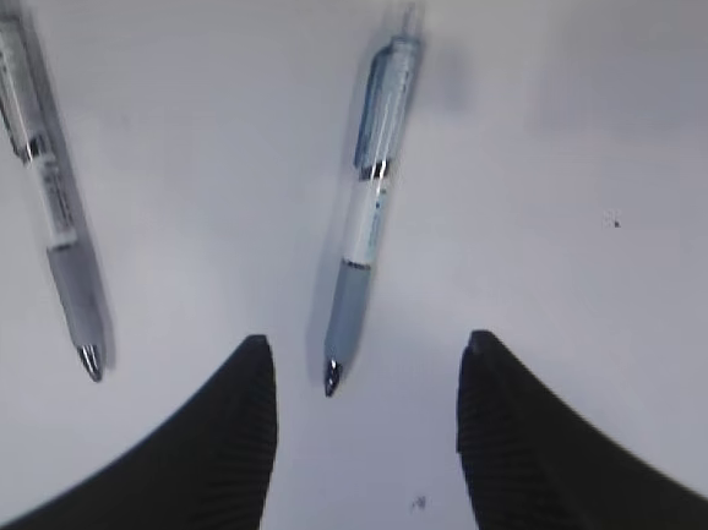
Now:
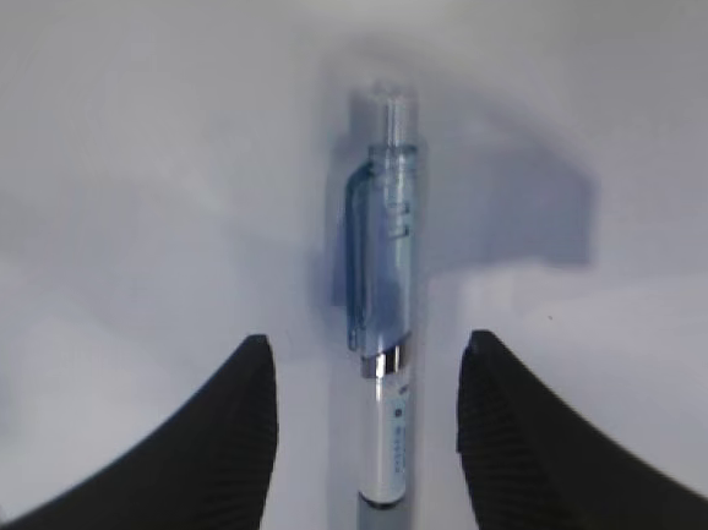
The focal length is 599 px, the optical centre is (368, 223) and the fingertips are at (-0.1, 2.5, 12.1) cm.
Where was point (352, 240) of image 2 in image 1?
[370, 92]
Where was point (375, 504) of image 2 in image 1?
[351, 264]
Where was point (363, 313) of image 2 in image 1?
[367, 143]
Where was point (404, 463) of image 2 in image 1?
[375, 241]
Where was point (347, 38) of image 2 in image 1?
out of view
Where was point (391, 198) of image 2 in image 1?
[400, 67]
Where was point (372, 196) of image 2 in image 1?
[389, 64]
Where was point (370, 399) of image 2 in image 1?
[361, 193]
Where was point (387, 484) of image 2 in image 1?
[362, 251]
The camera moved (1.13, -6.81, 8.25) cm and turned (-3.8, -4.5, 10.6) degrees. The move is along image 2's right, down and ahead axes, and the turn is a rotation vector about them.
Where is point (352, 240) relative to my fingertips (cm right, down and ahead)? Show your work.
Match in image 1: (370, 92)
Lens distortion: small
Without the rotation = (370, 92) rotated by (3.8, 4.5, -10.6) degrees = (389, 47)
Parallax in y = 47 - 240 = -193 px
Pixels from centre = 47 - 223 = -176 px
Depth = (focal length * move down - pixels from centre * move ahead) / parallax = (599 * (-6.81) - (-176) * 8.25) / (-193) = (-4079.19 - (-1452)) / (-193) = -2627.19 / (-193) = 13.6 cm
Right of the camera = (x - centre x) * depth / focal length = (352 - 368) * 13.6 / 599 = -0.4 cm
Down from the camera = (y - centre y) * depth / focal length = (240 - 223) * 13.6 / 599 = 0.4 cm
Offset = (right, down, depth) - fingertips = (-0.4, 0.4, 13.6) - (-0.1, 2.5, 12.1) = (-0.3, -2.1, 1.5) cm
Is that point where the fingertips would close? no
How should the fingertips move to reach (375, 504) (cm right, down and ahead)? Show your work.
Match in image 1: (351, 264)
Lens distortion: small
Without the rotation = (351, 264) rotated by (3.8, 4.5, -10.6) degrees = (402, 223)
Parallax in y = 223 - 504 = -281 px
Pixels from centre = 223 - 223 = 0 px
Depth = (focal length * move down - pixels from centre * move ahead) / parallax = (599 * (-6.81) - 0 * 8.25) / (-281) = (-4079.19 - 0) / (-281) = -4079.19 / (-281) = 14.5 cm
Right of the camera = (x - centre x) * depth / focal length = (375 - 368) * 14.5 / 599 = 0.2 cm
Down from the camera = (y - centre y) * depth / focal length = (504 - 223) * 14.5 / 599 = 6.8 cm
Offset = (right, down, depth) - fingertips = (0.2, 6.8, 14.5) - (-0.1, 2.5, 12.1) = (0.3, 4.3, 2.4) cm
Is that point where the fingertips would close? no
